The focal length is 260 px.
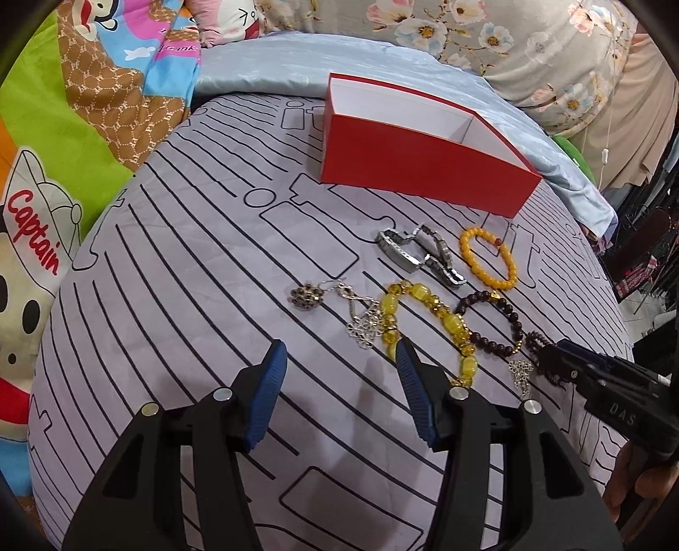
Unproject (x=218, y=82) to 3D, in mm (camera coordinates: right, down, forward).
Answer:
(-191, -304, 295)

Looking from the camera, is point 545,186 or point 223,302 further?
point 545,186

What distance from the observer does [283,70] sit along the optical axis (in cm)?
33.0

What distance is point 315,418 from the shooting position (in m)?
0.117

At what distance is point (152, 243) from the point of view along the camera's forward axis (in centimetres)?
15.1

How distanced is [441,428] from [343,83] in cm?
36.9

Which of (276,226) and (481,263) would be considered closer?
(276,226)

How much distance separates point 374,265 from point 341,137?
0.101 m

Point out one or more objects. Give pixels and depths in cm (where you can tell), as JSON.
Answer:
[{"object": "red box", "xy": [425, 170], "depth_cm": 20.5}, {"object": "yellow bracelet", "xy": [429, 322]}]

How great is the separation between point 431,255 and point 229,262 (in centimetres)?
14.0

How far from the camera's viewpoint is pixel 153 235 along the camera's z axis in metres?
0.154

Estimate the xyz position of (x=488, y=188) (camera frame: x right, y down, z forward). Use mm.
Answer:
(147, -86, 218)

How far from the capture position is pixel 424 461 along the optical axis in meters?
0.109

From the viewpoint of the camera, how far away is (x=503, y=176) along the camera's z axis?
0.203 metres

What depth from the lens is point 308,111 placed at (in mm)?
313

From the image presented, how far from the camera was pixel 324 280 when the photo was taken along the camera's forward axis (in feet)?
0.539

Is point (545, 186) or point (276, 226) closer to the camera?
point (276, 226)

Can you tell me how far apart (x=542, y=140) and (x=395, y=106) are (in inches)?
24.90
